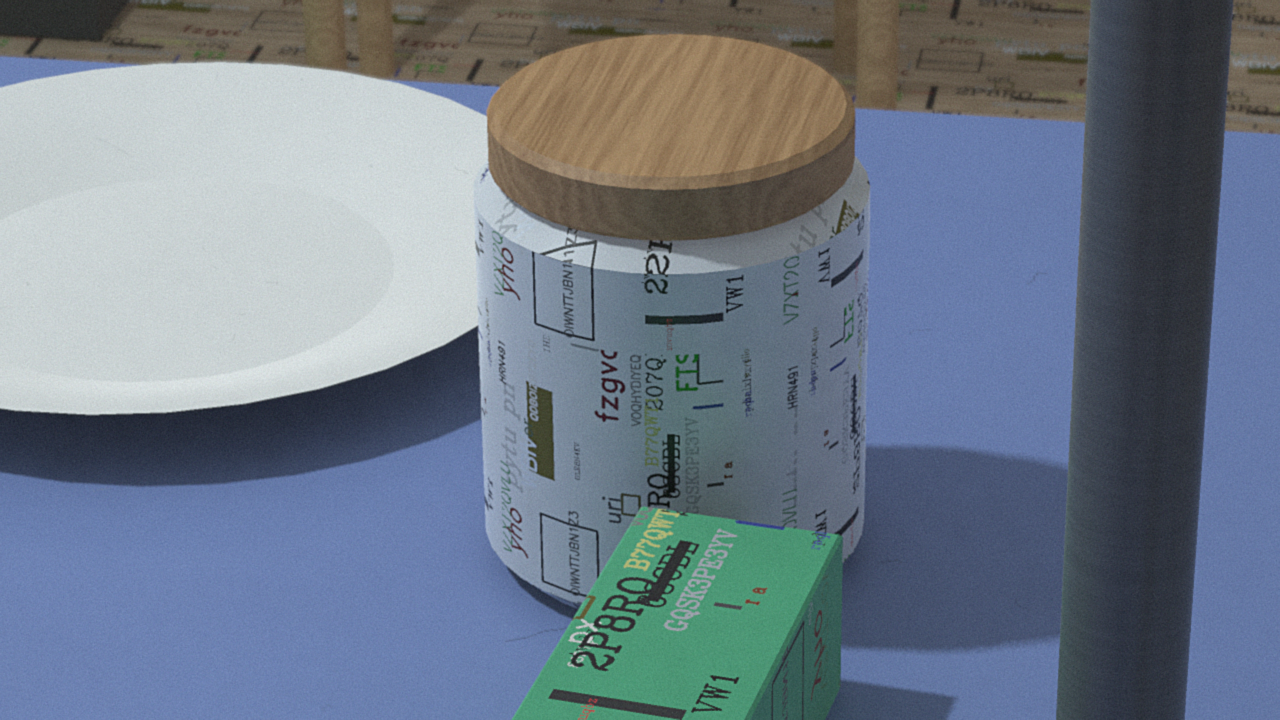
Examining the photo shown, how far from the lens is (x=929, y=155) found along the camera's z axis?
1.041 meters

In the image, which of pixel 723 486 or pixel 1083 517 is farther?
pixel 723 486

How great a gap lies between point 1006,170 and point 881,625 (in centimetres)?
24.4

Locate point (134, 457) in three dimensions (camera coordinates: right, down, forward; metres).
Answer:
(-0.123, 0.024, 0.893)

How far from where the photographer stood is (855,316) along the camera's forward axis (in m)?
0.808

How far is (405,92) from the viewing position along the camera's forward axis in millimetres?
1037

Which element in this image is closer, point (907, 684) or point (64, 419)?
point (907, 684)

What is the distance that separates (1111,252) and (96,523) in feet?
1.130

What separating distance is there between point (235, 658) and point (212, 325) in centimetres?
15.4

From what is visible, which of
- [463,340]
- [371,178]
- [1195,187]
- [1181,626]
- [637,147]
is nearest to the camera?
[1195,187]

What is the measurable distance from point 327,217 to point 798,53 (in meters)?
1.999

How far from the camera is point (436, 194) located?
997 millimetres

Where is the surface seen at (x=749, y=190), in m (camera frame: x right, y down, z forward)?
(0.023, -0.036, 0.773)

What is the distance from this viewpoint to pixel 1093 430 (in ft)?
1.999

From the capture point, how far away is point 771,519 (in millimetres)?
809

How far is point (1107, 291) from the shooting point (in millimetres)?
596

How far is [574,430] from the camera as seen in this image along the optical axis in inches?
31.44

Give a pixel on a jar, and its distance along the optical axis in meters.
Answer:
(669,299), 0.777 meters
